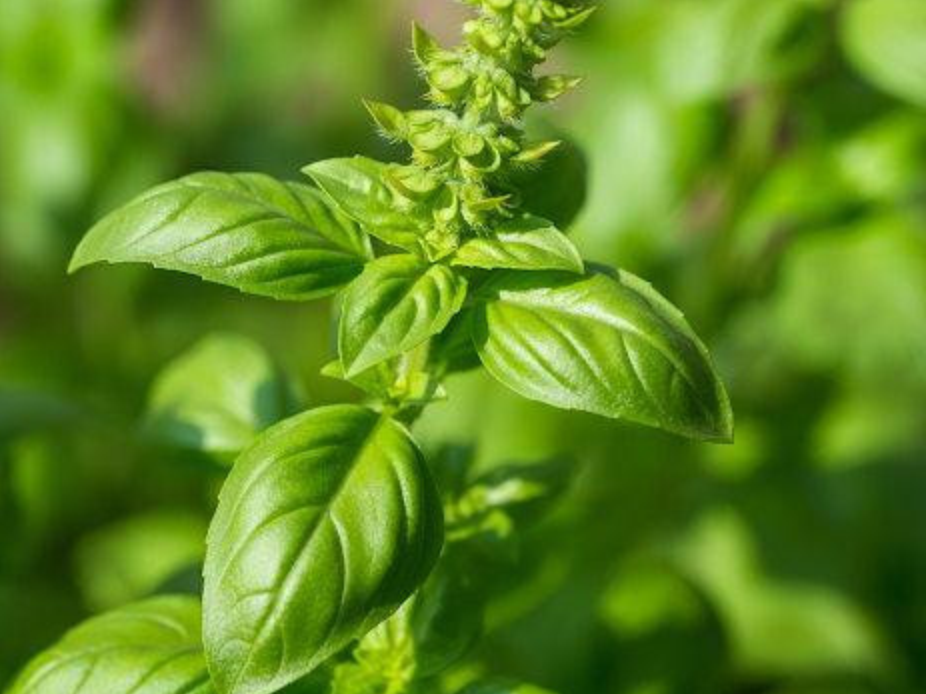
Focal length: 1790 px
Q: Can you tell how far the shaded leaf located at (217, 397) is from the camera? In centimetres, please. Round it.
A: Roughly 28 cm.
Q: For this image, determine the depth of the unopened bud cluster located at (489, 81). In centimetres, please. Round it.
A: That's 22 cm.
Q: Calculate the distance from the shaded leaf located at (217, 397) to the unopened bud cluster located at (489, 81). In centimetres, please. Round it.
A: Best guess: 8 cm.
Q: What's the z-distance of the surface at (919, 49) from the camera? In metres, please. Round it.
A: It's roughly 0.32 m from the lens.
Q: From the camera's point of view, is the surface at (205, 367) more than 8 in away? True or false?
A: True
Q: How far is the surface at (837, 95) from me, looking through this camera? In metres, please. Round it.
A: It's roughly 0.37 m from the lens.
